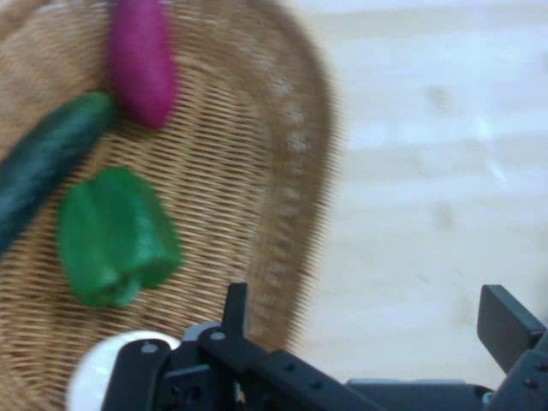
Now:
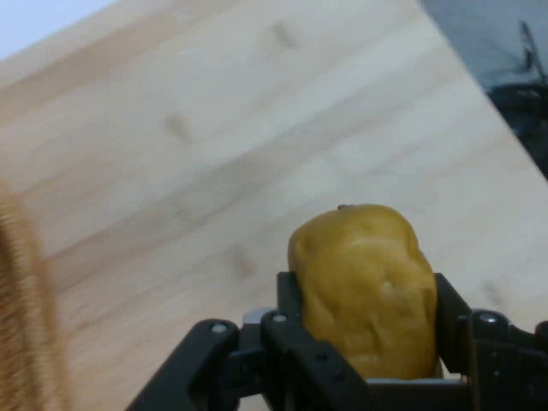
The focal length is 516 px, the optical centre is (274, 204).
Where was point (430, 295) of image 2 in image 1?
out of view
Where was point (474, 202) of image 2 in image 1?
out of view
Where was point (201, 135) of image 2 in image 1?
[460, 104]
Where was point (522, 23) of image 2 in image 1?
out of view
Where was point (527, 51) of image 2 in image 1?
out of view
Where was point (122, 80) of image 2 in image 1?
[414, 37]
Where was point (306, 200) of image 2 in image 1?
[524, 187]
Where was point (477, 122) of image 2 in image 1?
out of view
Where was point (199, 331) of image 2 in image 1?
on the gripper
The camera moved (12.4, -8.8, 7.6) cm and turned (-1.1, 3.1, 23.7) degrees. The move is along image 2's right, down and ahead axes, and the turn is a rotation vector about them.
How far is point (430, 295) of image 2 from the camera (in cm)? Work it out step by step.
Same point in image 1: out of view, so can't triangulate
Estimated depth: about 15.9 cm
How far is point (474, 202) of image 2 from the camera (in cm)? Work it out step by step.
Same point in image 1: out of view, so can't triangulate
Estimated depth: about 32.7 cm
